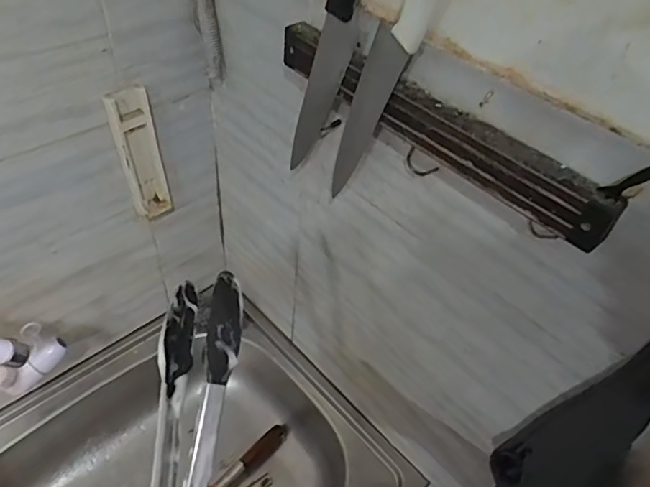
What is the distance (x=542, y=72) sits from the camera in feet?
1.196

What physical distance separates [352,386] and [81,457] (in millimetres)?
455

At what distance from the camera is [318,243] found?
2.208 feet

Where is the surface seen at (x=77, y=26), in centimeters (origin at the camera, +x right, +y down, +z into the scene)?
(-25.2, -22.1, 52.9)

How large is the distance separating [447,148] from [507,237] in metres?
0.094

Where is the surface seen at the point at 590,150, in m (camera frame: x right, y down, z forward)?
(0.181, -0.063, 0.354)

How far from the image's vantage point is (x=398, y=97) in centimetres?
43.0

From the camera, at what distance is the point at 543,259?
16.79 inches

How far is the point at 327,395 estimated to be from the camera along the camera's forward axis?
0.825m

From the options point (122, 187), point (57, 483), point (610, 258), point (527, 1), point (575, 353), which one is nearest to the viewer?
point (527, 1)

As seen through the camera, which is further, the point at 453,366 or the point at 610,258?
the point at 453,366

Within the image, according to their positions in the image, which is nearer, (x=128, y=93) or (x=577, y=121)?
(x=577, y=121)

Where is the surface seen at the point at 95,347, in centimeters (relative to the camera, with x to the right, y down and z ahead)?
(-35.9, 16.2, 81.2)

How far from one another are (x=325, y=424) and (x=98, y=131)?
54.0cm

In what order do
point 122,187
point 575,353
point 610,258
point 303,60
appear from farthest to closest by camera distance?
1. point 122,187
2. point 303,60
3. point 575,353
4. point 610,258

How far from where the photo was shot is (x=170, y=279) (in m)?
0.860

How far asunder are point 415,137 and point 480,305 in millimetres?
178

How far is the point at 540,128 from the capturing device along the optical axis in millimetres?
371

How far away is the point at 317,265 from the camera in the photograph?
2.296 ft

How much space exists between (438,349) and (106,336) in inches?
20.68

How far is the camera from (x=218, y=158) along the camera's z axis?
76.9 centimetres

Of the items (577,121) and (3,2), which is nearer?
(577,121)

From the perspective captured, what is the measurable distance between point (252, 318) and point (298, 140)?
0.430m
